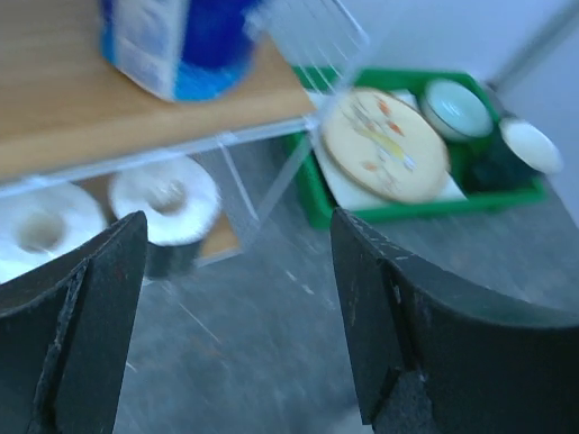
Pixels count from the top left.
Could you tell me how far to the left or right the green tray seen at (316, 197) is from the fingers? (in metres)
0.089 metres to the right
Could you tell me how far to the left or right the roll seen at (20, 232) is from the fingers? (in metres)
0.179 metres to the left
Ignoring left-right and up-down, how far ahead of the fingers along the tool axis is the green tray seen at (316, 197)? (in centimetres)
Around 22.6 centimetres
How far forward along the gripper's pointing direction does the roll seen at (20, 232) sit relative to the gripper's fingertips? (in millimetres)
Around 104 millimetres
